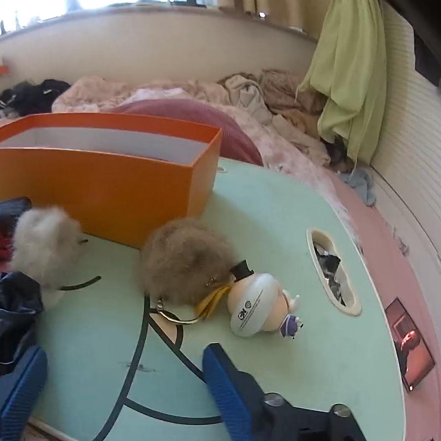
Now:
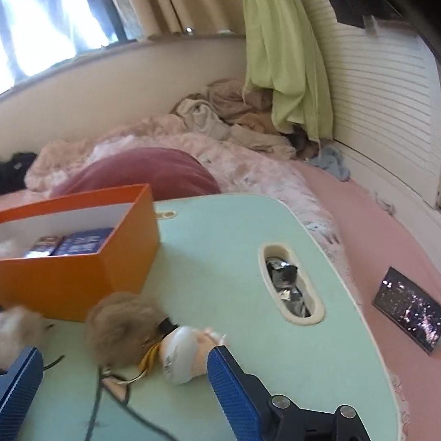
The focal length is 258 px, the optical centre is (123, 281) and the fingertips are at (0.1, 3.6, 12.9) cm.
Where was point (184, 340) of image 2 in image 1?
[269, 287]
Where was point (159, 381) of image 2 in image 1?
[219, 329]
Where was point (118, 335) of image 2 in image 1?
[188, 264]
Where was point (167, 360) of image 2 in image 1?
[247, 305]
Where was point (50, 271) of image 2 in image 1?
[107, 177]
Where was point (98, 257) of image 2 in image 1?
[190, 170]
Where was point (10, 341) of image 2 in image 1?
[41, 244]
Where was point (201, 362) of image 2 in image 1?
[275, 317]
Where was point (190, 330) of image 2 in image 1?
[273, 278]
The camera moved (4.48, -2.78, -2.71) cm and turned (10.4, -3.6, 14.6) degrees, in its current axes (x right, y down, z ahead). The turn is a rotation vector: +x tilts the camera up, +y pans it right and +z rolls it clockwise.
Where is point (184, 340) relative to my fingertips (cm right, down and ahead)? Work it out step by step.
Same point in image 1: (269, 287)
Lens distortion: too large to triangulate
Estimated depth ≈ 13.4 cm
Right of the camera ≈ 3.3 cm
Down from the camera ≈ 3.2 cm
Offset = (right, down, depth) - fingertips = (3.3, 3.2, 13.4) - (0.1, 3.6, 12.9) = (3.2, -0.4, 0.5) cm
Would closing now pinch that exact spot? maybe
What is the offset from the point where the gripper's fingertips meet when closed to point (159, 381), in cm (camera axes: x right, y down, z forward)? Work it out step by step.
Same point in image 1: (219, 329)
Lens distortion: small
Corrected for the turn = (219, 329) rotated by (-10.4, 3.6, -14.6) degrees = (258, 351)
Parallax in x = 258 - 159 = 99 px
Pixels from centre = 258 - 123 = 135 px
Depth = (focal length × move right - pixels from centre × move ahead) / parallax = (258 × 4.48 - 135 × (-2.71)) / 99 = (1155.84 - (-365.85)) / 99 = 1521.69 / 99 = 15.4 cm
Right of the camera ≈ 2.3 cm
Down from the camera ≈ 6.4 cm
Offset = (right, down, depth) - fingertips = (2.3, 6.4, 15.4) - (0.1, 3.6, 12.9) = (2.2, 2.8, 2.5) cm
Would closing now pinch that exact spot? no
